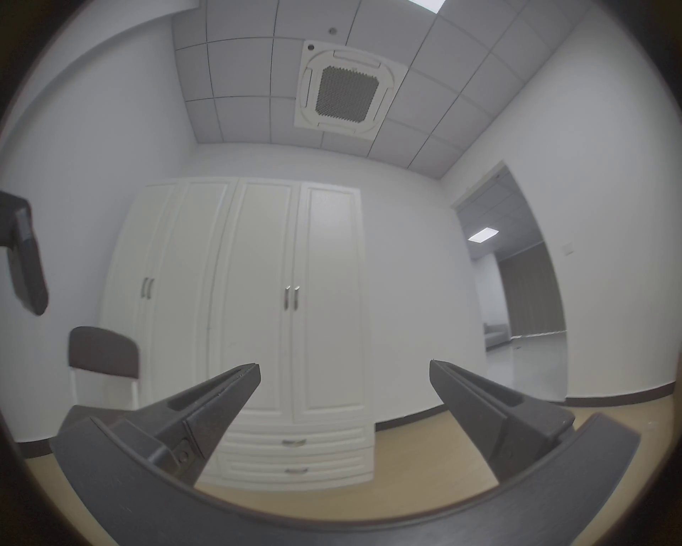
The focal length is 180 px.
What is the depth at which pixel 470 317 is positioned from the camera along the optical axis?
5.766ft

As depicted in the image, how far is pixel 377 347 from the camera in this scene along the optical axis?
141.5 cm

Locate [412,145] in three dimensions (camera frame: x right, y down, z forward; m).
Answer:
(0.895, -1.595, 1.940)

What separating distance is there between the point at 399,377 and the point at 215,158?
290.6 cm

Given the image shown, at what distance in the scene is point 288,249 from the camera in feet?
3.09

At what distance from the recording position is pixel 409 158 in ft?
7.00

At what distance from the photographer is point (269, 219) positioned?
96.2 cm

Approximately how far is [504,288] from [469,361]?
5231 mm

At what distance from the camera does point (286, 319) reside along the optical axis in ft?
2.75

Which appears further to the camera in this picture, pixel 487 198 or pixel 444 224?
pixel 487 198

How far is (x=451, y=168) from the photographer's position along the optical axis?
218.2cm

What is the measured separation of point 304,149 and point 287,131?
289mm

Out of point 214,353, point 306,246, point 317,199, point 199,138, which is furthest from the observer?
point 199,138

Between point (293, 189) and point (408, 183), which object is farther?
point (408, 183)

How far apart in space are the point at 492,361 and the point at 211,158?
5.69m

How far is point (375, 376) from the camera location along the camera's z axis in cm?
132.3

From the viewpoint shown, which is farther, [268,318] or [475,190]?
[475,190]

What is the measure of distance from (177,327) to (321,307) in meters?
0.73

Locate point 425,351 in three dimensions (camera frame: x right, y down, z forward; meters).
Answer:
(0.765, 0.703, 1.513)

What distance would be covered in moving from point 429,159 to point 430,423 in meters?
3.02

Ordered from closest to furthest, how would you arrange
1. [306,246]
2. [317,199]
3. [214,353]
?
[214,353]
[306,246]
[317,199]

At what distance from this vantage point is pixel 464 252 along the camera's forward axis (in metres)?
2.02

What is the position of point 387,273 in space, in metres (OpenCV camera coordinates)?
(0.418, 0.000, 1.640)
